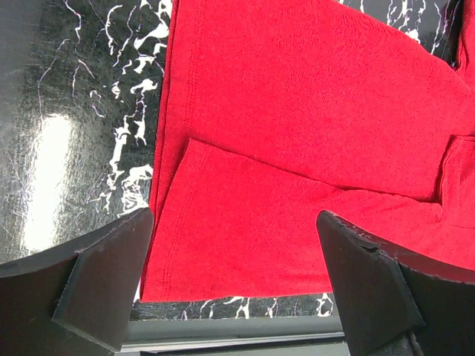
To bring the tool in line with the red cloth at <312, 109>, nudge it right.
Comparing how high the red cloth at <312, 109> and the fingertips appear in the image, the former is higher.
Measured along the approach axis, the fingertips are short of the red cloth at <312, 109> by 186 millimetres.
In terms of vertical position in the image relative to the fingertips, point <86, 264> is further down.
